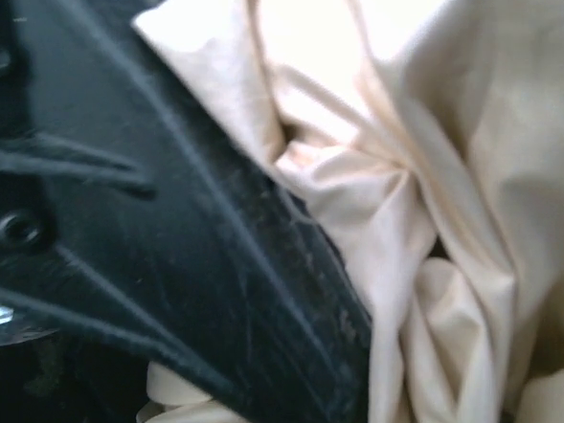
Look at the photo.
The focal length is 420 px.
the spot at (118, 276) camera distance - 3 inches
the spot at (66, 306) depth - 3 inches
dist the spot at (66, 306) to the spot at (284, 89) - 2 inches
